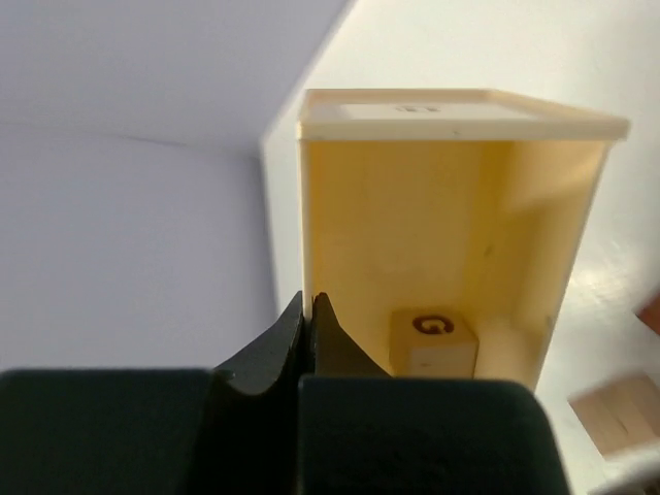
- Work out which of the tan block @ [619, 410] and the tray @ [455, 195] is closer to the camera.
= tray
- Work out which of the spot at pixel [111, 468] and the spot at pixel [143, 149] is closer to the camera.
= spot at pixel [111, 468]
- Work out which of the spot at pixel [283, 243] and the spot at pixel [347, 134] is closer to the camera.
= spot at pixel [347, 134]
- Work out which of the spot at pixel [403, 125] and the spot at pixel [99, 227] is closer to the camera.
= spot at pixel [403, 125]
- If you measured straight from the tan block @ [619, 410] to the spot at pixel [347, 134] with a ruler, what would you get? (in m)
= 0.206
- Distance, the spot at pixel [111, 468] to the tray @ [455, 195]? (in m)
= 0.165
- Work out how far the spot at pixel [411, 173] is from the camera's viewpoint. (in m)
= 0.169
